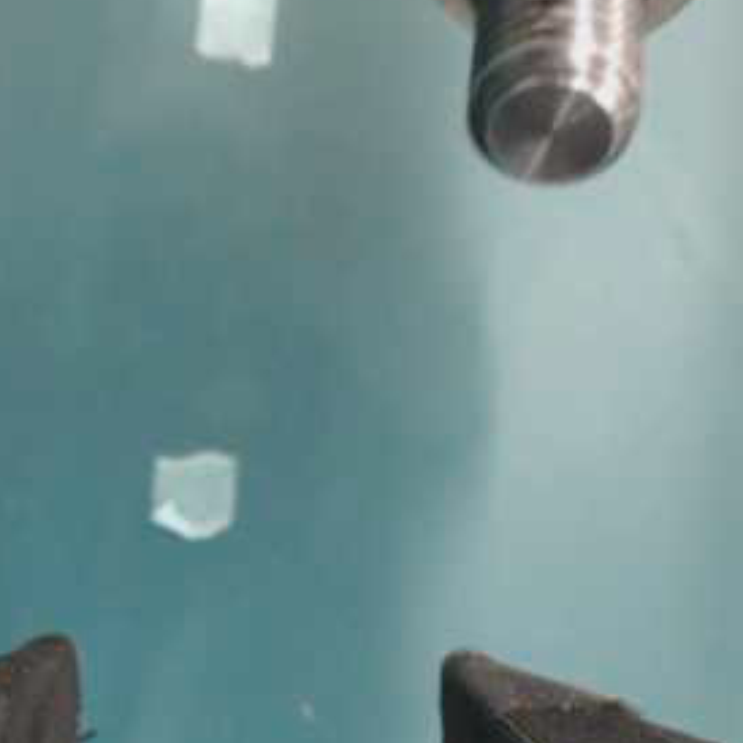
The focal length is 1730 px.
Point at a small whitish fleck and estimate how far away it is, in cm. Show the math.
Position in the image: (239, 4)
Endpoints: (201, 11), (274, 20)
Span in the image = sqrt((274 - 201)^2 + (20 - 11)^2) = 74 px
True span: about 1.2 cm
Distance = focal length * true span / span in the image = 1730 * 1.2 / 74 = 28.1 cm
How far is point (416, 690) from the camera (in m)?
0.24
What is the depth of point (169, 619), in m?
0.24
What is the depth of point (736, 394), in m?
0.27
